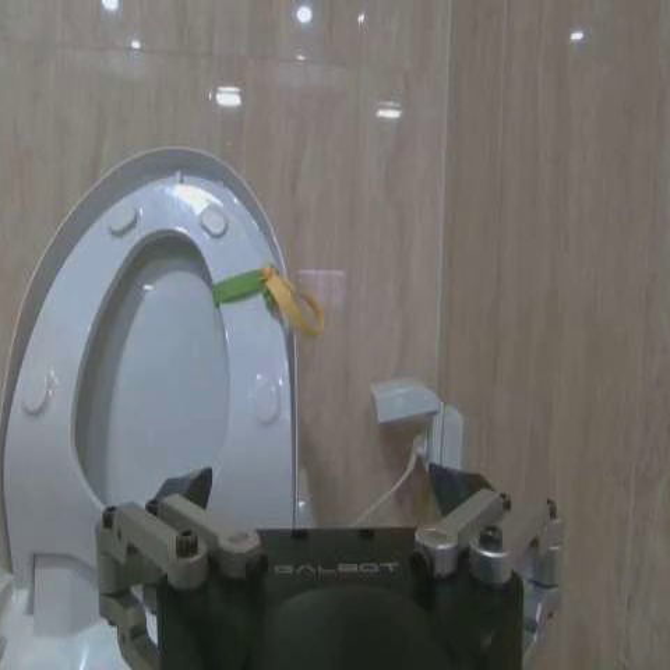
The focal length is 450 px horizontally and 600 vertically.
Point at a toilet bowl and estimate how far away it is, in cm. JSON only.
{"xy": [141, 383], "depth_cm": 64.6}
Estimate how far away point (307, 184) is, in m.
0.909
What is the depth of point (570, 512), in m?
0.478
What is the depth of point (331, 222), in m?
0.908
